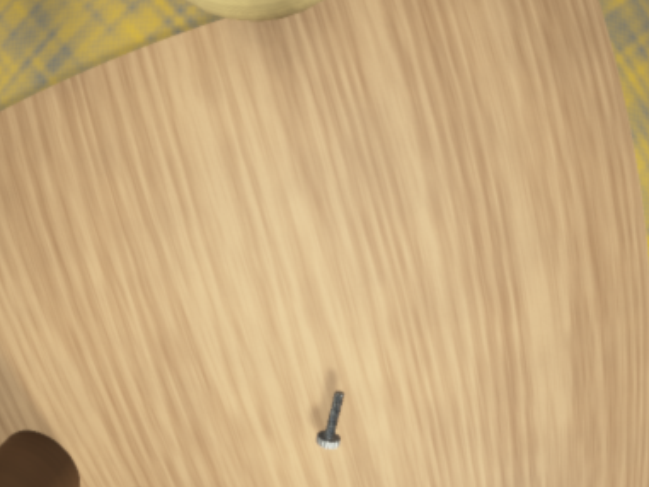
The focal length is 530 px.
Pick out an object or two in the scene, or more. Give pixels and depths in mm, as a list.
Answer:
- bolt [329, 431]: 194 mm

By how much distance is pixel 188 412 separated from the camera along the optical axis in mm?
201

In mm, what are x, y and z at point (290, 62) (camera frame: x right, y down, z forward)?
(-11, -64, 179)

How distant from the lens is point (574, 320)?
0.633 ft

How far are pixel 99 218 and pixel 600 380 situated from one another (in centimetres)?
21.2

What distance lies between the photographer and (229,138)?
0.183m

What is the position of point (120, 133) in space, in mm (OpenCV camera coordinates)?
(-75, -42, 183)

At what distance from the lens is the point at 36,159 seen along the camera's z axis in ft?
0.605

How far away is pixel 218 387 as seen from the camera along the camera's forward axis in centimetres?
19.9

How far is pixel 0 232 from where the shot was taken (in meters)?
0.189

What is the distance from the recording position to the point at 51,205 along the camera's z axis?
18.7 centimetres

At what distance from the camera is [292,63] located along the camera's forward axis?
0.179 meters

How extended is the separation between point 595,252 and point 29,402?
0.246 metres
